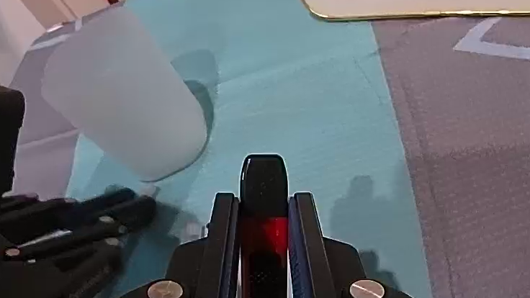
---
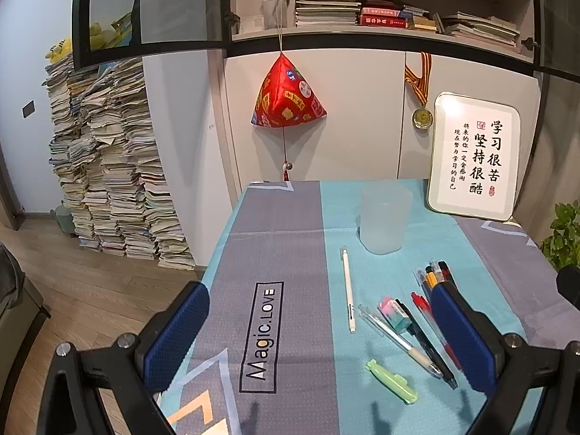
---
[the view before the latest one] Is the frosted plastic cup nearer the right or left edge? left
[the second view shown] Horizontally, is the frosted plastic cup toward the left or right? right
